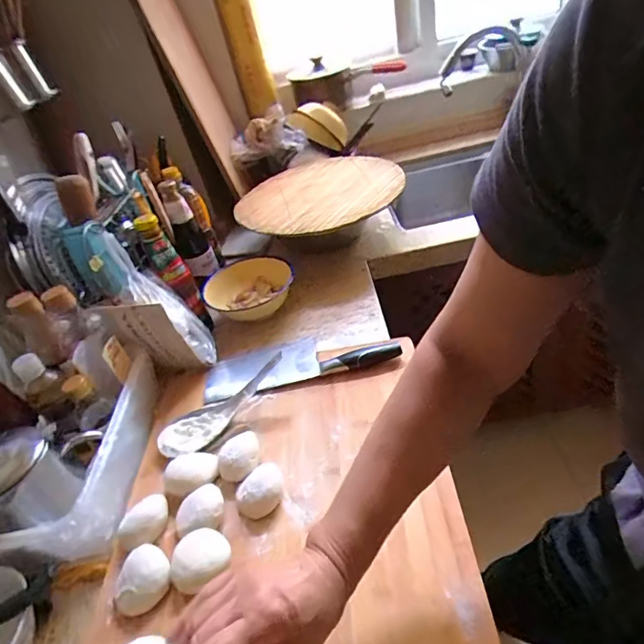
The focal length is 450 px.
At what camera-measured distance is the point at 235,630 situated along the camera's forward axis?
309 millimetres

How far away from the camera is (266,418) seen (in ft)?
2.119

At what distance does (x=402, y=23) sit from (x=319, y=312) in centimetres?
91.7

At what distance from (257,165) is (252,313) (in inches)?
19.49

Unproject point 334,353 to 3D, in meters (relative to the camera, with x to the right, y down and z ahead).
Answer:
(0.020, 0.050, 0.713)

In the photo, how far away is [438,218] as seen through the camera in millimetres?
1424

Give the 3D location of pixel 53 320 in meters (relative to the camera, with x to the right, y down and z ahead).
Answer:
(-0.367, -0.002, 0.617)

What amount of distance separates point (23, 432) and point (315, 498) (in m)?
0.367

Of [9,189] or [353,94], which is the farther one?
[353,94]

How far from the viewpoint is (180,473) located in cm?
56.5

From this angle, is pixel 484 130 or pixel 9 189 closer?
pixel 9 189

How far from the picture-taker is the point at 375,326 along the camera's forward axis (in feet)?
2.492

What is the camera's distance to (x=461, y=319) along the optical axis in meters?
0.376

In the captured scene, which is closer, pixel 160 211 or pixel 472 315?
pixel 472 315

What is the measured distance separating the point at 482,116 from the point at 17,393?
4.086 ft

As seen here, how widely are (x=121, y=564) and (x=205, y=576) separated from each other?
0.122 meters

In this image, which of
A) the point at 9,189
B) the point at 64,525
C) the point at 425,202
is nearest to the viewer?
the point at 64,525

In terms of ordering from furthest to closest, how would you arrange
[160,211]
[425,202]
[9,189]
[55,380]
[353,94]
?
1. [425,202]
2. [353,94]
3. [160,211]
4. [9,189]
5. [55,380]

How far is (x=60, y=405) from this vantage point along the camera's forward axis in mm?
624

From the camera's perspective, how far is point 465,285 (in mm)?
365

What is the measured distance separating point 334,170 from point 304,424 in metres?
0.618

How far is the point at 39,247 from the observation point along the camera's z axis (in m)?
0.707

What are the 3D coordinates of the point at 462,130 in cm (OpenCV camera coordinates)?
(38.3, -52.3, 123.5)
